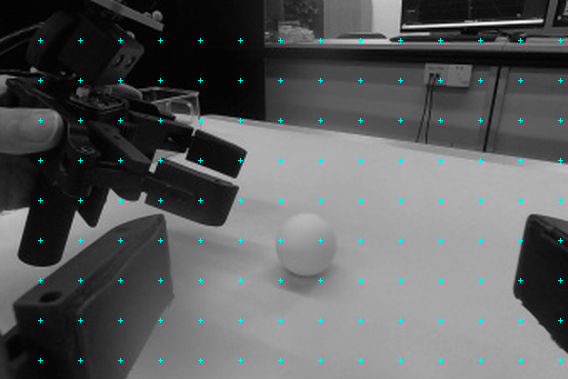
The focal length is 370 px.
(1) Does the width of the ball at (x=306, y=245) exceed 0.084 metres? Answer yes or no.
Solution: No
